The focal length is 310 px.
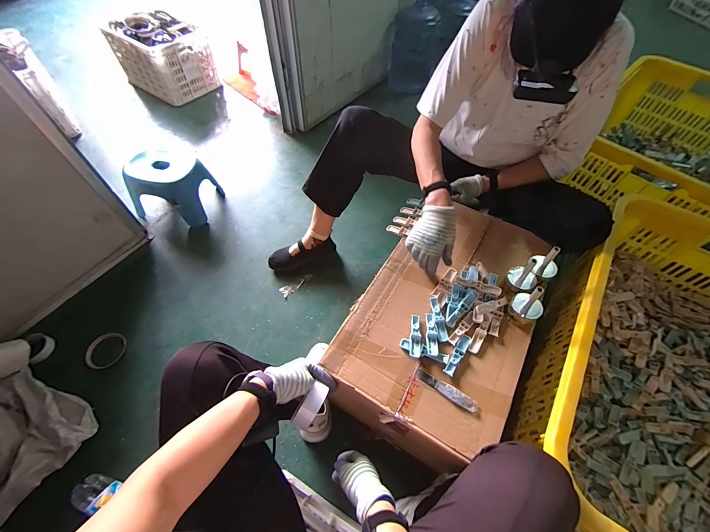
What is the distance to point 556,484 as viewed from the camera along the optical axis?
1.346ft

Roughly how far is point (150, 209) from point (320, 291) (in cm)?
70.6

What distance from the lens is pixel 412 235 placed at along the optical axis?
69.6cm

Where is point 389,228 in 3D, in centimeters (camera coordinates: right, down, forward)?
(9.1, -9.9, 80.9)

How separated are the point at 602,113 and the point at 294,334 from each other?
1.00 metres

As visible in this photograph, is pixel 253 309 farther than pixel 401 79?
No

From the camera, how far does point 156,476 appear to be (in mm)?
352

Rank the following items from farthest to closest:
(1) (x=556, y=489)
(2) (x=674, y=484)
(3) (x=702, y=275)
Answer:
(3) (x=702, y=275)
(2) (x=674, y=484)
(1) (x=556, y=489)

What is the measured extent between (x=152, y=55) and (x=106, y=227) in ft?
2.58

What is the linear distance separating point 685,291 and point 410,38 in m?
1.58

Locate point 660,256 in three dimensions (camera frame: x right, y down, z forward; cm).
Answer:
(87.3, -2.6, 87.7)

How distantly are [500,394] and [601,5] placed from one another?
67.1 centimetres

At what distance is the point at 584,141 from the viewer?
77.6 centimetres

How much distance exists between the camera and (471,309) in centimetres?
66.1

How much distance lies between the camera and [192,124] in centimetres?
137.8

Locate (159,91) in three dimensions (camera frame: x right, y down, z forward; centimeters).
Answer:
(-84.3, -75.4, 132.5)

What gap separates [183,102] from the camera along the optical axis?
139.5 cm

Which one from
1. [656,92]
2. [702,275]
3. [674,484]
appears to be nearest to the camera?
[674,484]

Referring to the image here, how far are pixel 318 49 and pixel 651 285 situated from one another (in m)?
1.41

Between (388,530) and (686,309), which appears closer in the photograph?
(388,530)

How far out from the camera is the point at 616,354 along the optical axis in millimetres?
810

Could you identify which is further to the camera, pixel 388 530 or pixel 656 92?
pixel 656 92

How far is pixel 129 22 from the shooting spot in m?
1.23
